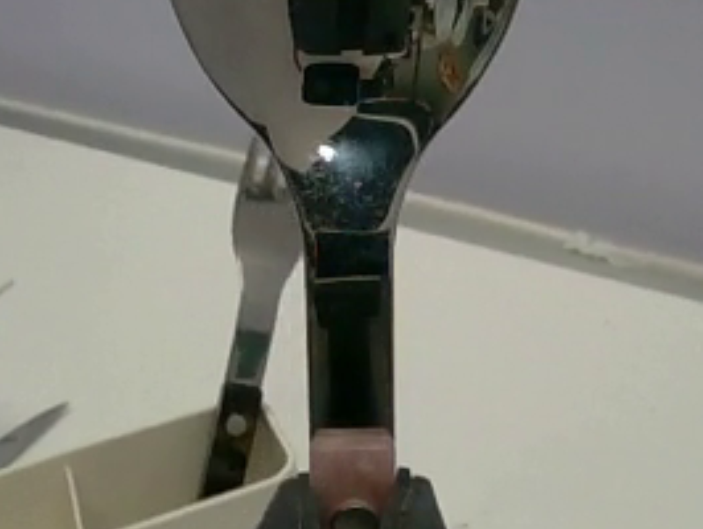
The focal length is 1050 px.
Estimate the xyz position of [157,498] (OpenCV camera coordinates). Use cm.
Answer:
(-6.1, 7.3, 32.4)

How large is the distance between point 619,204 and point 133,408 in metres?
0.29

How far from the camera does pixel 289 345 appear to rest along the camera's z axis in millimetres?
555

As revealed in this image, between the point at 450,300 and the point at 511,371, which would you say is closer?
the point at 511,371

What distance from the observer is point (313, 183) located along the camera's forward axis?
12.6 cm

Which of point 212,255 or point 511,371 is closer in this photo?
point 511,371

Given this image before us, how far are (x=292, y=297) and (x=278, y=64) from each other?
0.47 meters

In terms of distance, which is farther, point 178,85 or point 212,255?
point 178,85

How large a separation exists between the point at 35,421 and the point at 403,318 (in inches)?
7.71

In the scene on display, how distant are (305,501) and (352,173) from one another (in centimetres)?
4.1

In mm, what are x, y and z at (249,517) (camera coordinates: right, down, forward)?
(-29, 72, 292)

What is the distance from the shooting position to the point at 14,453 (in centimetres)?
50.6

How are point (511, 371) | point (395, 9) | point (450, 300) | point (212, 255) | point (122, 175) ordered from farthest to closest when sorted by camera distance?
point (122, 175) > point (212, 255) > point (450, 300) > point (511, 371) > point (395, 9)

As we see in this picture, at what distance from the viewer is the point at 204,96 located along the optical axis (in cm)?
74.2

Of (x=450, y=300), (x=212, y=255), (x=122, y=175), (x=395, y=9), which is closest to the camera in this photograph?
(x=395, y=9)

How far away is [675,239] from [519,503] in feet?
0.71

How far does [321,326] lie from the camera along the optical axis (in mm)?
131

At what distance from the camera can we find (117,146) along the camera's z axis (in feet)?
2.57

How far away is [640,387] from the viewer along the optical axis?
0.50 m

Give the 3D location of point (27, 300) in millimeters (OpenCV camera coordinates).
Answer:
(-188, 22, 615)

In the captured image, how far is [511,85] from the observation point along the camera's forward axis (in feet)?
1.96

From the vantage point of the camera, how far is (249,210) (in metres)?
0.31
